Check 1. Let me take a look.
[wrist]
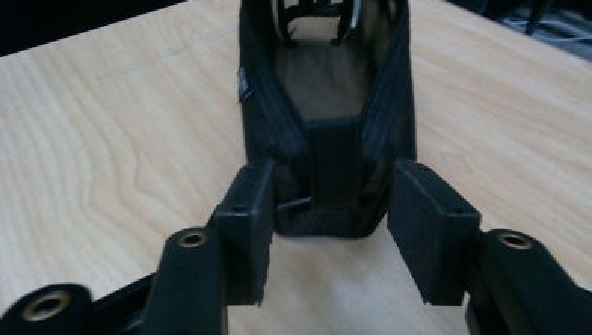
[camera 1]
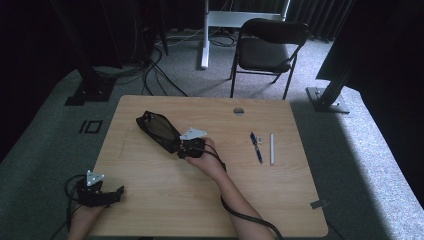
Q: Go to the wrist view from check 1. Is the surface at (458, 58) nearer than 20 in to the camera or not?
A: Yes
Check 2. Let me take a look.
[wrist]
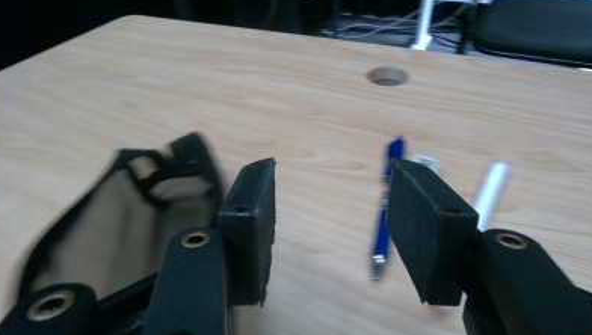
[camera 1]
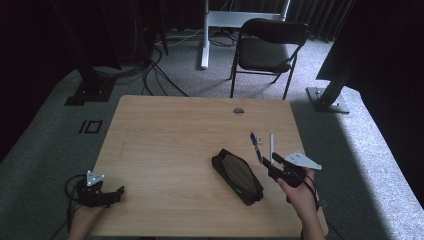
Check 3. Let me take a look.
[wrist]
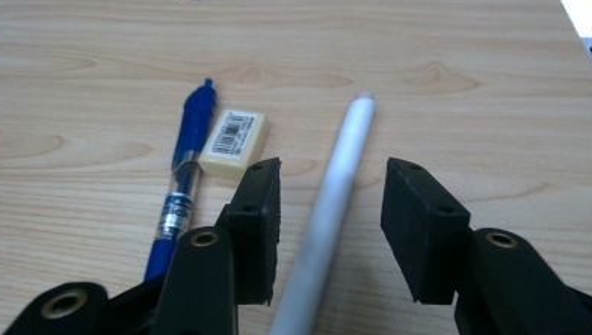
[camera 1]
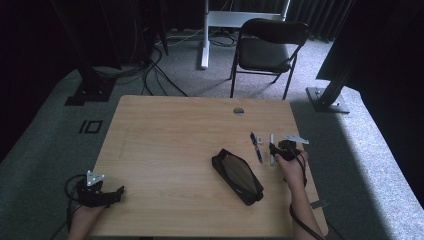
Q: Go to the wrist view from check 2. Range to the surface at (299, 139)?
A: Approximately 12.7 in
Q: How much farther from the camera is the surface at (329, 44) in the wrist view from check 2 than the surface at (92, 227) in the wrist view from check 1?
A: 12.2 in
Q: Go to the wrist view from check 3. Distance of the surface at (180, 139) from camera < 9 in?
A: Yes
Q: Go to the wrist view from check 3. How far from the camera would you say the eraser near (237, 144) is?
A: Approximately 5.7 in
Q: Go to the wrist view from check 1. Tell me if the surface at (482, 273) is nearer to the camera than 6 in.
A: Yes
